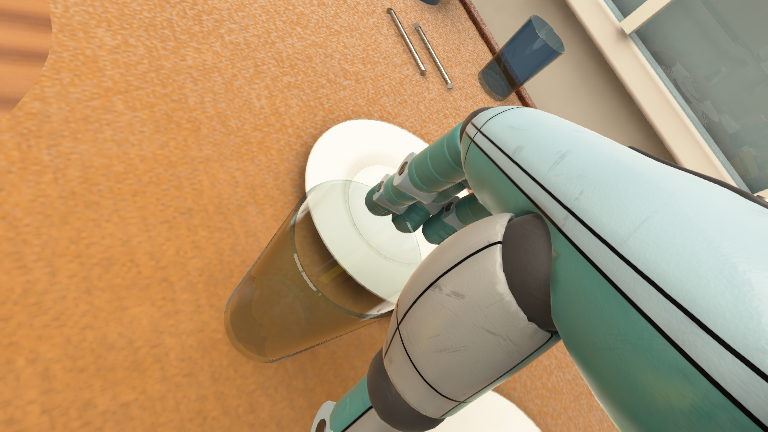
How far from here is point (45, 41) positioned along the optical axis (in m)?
0.284

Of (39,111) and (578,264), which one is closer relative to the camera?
(578,264)

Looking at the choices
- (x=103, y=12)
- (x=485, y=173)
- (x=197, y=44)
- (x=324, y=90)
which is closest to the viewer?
(x=485, y=173)

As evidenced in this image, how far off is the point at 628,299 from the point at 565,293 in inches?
0.49

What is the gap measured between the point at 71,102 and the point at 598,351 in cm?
33.9

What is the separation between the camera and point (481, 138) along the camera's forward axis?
12.1 centimetres

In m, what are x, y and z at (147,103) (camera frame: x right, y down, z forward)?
(-0.178, -0.085, 0.306)

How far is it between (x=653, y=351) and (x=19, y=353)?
271 mm

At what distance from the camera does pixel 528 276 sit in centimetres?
8.3

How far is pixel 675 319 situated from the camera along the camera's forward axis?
5.6cm

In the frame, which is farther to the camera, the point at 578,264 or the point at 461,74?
the point at 461,74

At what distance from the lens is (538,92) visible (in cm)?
87.5

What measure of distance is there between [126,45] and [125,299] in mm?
205

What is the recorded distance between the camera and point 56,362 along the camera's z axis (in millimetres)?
211

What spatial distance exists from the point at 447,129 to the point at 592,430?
0.370 meters

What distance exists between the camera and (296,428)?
26.0cm

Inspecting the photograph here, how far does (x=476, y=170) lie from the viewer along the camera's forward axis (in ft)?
0.390

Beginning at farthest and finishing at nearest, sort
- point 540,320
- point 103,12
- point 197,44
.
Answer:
point 197,44, point 103,12, point 540,320

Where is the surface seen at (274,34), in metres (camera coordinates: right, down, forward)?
(-0.114, -0.188, 0.420)

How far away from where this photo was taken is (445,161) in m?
0.159

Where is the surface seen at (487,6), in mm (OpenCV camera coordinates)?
(238, -481, 931)

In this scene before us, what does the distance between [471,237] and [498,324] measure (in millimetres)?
20
